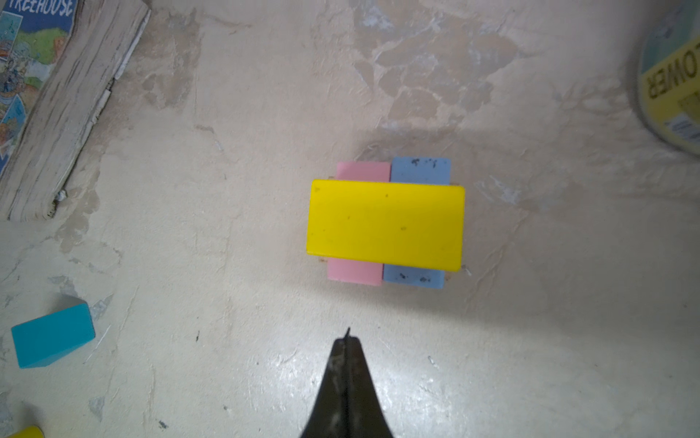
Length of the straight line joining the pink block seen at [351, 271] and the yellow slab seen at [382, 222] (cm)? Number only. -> 4.1
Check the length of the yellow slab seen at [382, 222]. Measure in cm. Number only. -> 6.0
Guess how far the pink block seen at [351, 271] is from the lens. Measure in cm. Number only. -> 12.7
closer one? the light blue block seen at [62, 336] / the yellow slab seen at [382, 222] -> yellow slab
